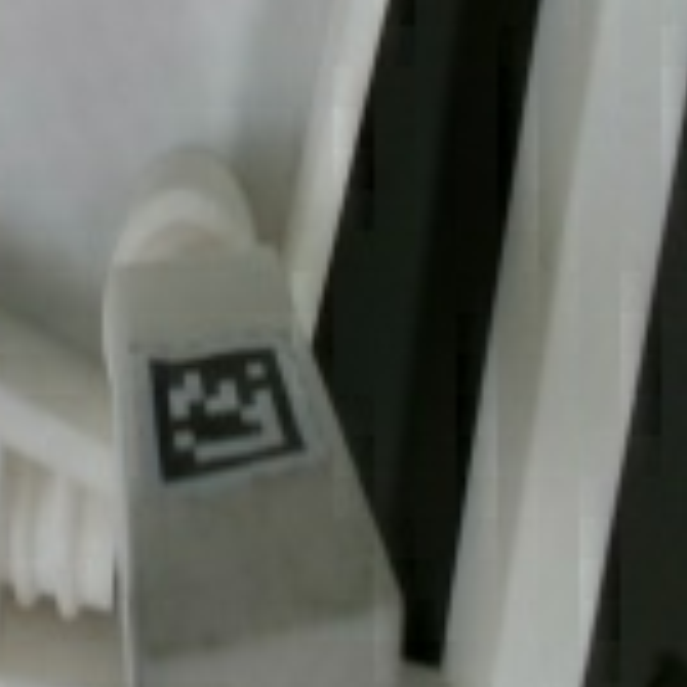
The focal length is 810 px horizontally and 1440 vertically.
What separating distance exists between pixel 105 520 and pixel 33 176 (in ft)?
0.15

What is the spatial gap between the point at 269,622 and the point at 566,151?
0.345 ft

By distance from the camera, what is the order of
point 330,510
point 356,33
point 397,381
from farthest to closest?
point 397,381, point 356,33, point 330,510

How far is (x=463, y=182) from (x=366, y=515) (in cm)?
10.4

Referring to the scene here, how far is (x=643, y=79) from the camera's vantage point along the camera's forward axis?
16.3cm

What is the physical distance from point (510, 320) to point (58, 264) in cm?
10.3

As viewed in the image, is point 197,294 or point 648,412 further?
point 648,412

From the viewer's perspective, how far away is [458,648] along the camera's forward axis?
20.5 centimetres

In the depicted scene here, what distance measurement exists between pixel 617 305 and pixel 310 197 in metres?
0.06

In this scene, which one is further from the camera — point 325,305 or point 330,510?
point 325,305

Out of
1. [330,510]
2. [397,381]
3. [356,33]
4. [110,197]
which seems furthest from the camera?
[397,381]

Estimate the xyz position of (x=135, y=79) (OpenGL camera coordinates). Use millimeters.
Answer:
(-46, 33, -176)

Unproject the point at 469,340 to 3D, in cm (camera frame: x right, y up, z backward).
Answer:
(3.0, 0.0, -20.1)

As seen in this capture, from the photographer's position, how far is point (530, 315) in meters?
0.18

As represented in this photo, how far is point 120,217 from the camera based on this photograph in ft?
0.59

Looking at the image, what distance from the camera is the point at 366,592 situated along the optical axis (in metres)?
0.09

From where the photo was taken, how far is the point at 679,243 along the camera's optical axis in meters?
0.20

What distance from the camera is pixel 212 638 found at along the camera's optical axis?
0.09 m

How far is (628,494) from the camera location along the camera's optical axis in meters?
0.21

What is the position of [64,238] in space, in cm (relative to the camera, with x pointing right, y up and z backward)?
(-6.3, 1.3, -17.7)

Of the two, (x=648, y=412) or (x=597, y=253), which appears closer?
(x=597, y=253)

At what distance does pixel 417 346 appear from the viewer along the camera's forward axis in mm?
200

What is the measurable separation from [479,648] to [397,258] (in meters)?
0.05
